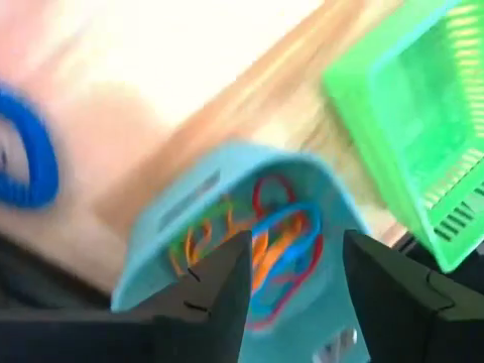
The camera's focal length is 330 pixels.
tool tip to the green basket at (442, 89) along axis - 13.9 cm
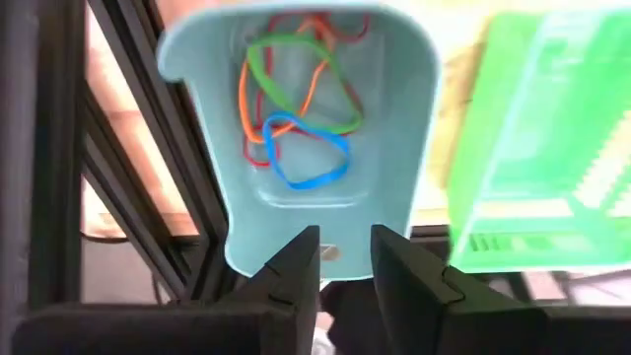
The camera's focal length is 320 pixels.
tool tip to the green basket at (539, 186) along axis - 11.6 cm
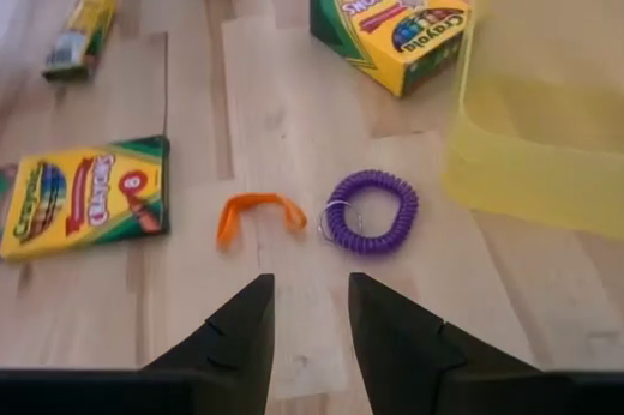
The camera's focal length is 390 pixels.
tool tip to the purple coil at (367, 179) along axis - 12.4 cm
